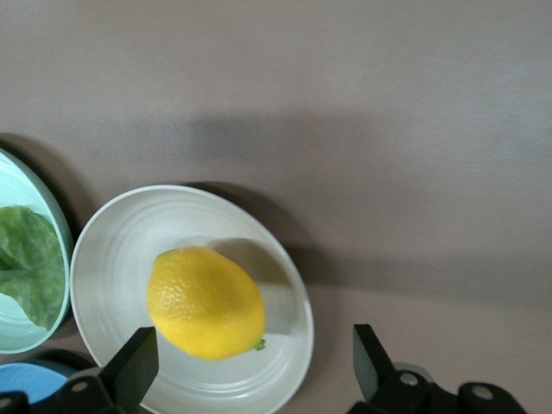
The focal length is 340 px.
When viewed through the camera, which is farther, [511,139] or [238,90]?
[238,90]

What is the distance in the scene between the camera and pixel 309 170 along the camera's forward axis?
22.2 cm

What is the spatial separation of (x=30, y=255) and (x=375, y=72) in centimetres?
32.9

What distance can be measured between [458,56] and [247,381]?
0.878ft

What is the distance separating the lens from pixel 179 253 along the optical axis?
0.210 meters

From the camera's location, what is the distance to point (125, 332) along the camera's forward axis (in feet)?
0.932

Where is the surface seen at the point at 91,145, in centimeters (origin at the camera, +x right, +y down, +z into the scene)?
(-14.6, -5.0, 26.0)

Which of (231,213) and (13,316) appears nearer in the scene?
(231,213)

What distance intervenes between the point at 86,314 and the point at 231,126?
0.652ft

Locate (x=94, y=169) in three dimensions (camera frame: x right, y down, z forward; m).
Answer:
(-0.147, -0.031, 0.265)

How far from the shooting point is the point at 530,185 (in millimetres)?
191

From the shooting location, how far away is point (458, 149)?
7.74 inches

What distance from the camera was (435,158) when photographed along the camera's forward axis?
20.1 cm

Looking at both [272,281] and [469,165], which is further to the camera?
[272,281]

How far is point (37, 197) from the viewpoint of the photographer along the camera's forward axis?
0.284 meters

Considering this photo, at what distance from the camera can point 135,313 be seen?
28.0cm

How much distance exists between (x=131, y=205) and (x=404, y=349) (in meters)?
0.220
